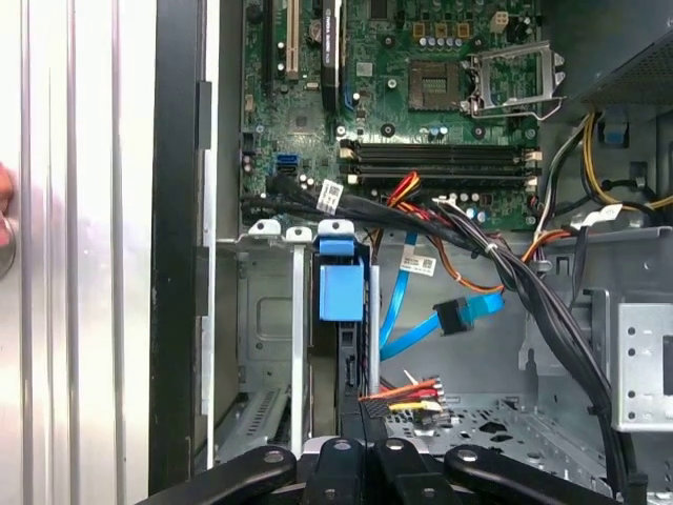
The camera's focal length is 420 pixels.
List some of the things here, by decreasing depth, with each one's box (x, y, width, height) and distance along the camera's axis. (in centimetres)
green motherboard: [242, 0, 296, 230]; 34.4 cm
metal CPU socket bracket: [462, 41, 104, 80]; 33.8 cm
yellow wire: [583, 114, 90, 95]; 32.4 cm
black cable bundle: [263, 177, 373, 320]; 23.9 cm

